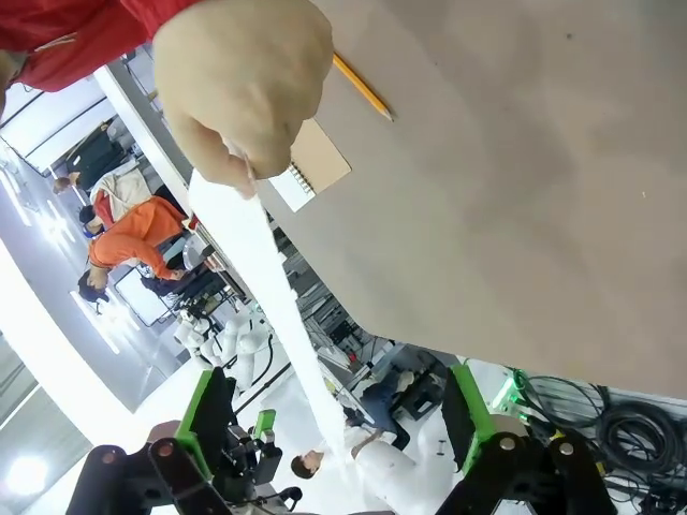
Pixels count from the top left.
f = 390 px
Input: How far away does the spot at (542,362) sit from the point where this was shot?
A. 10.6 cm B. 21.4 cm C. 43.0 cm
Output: C
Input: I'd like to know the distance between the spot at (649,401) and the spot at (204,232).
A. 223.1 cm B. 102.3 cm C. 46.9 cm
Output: A
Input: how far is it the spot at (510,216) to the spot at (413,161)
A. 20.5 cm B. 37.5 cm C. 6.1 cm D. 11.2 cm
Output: D
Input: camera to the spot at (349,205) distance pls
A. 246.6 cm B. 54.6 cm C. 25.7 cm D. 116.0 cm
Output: B
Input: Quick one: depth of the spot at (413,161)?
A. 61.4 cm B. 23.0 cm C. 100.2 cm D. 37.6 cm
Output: D
